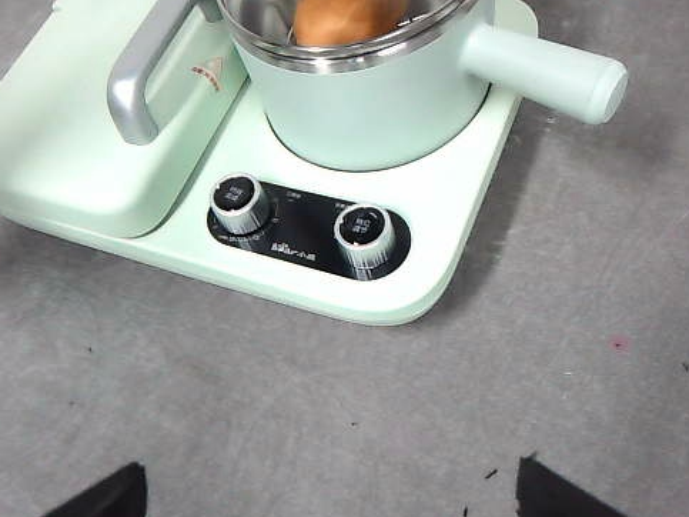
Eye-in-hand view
Is my end effector aligned on the orange-brown potato at pixel [334, 16] inside 5 cm?
nope
Please tell me the depth of the orange-brown potato at pixel [334, 16] as seen from the camera.
35.6 cm
